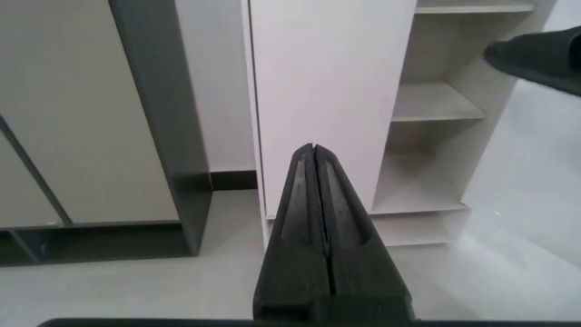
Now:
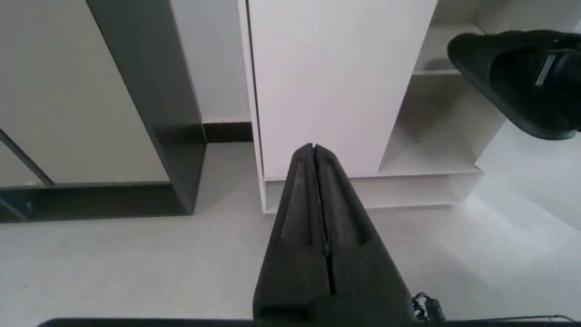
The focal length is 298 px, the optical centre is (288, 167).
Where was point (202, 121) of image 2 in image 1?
[210, 169]
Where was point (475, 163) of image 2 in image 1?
[461, 200]
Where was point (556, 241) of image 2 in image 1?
[554, 278]
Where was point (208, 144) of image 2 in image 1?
[214, 192]
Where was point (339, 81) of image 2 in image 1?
[330, 125]
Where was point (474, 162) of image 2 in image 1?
[460, 198]
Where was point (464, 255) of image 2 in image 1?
[464, 293]
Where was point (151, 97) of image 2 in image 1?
[169, 142]
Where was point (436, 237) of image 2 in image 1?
[434, 275]
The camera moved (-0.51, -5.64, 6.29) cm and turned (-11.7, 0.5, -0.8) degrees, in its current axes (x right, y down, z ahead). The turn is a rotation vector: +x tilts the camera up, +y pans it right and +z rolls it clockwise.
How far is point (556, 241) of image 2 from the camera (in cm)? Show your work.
Same point in image 1: (554, 278)
Lens distortion: small
Corrected for the turn = (554, 278) rotated by (11.7, -0.5, 0.8) degrees = (534, 216)
Disparity in y = 216 - 241 = -25 px
Pixels from centre = 216 - 167 = 49 px
Depth = (focal length × move down - pixels from centre × move ahead) / disparity = (298 × (-5.64) - 49 × 6.29) / (-25) = (-1680.72 - 308.21) / (-25) = -1988.93 / (-25) = 79.6 cm
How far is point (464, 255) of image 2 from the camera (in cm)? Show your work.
Same point in image 1: (464, 293)
Lens distortion: small
Corrected for the turn = (464, 293) rotated by (11.7, -0.5, 0.8) degrees = (449, 228)
Disparity in y = 228 - 255 = -27 px
Pixels from centre = 228 - 167 = 61 px
Depth = (focal length × move down - pixels from centre × move ahead) / disparity = (298 × (-5.64) - 61 × 6.29) / (-27) = (-1680.72 - 383.69) / (-27) = -2064.41 / (-27) = 76.5 cm
